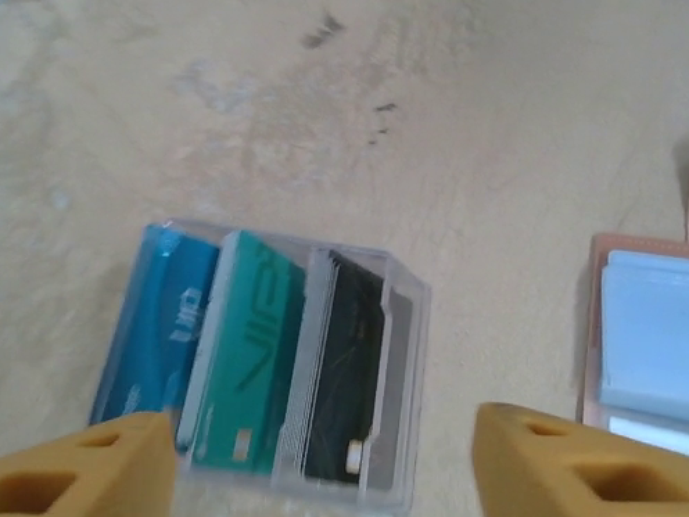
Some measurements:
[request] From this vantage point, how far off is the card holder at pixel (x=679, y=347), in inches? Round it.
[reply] ~10 in
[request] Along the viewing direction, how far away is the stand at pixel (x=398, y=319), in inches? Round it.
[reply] ~10 in
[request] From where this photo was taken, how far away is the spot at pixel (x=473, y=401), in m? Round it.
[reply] ~0.26 m
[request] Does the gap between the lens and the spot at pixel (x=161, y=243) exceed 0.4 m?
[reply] nope
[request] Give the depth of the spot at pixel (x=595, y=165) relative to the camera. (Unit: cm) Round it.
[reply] ~29 cm
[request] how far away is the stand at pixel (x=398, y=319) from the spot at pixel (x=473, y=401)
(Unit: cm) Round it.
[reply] ~5 cm
